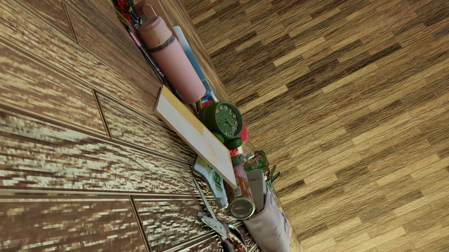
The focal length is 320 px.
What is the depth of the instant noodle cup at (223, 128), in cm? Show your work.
Opposite edges: (205, 101), (242, 144)
Actual size across the view ~ 17.2 cm
Apparent size = sqrt((242 - 205)**2 + (144 - 101)**2) = 57 px
Distance from the camera = focal length * actual size / apparent size = 320 * 17.2 / 57 = 96.6 cm
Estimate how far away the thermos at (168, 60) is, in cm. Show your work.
Opposite edges: (146, 20), (197, 100)
Actual size across the view ~ 21.4 cm
Apparent size = sqrt((197 - 146)**2 + (100 - 20)**2) = 95 px
Distance from the camera = focal length * actual size / apparent size = 320 * 21.4 / 95 = 72.1 cm
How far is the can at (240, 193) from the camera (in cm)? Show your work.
Opposite edges: (234, 165), (243, 219)
Actual size across the view ~ 12.5 cm
Apparent size = sqrt((243 - 234)**2 + (219 - 165)**2) = 55 px
Distance from the camera = focal length * actual size / apparent size = 320 * 12.5 / 55 = 72.7 cm
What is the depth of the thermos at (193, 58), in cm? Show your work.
Opposite edges: (178, 25), (208, 96)
Actual size across the view ~ 22.0 cm
Apparent size = sqrt((208 - 178)**2 + (96 - 25)**2) = 77 px
Distance from the camera = focal length * actual size / apparent size = 320 * 22.0 / 77 = 91.4 cm
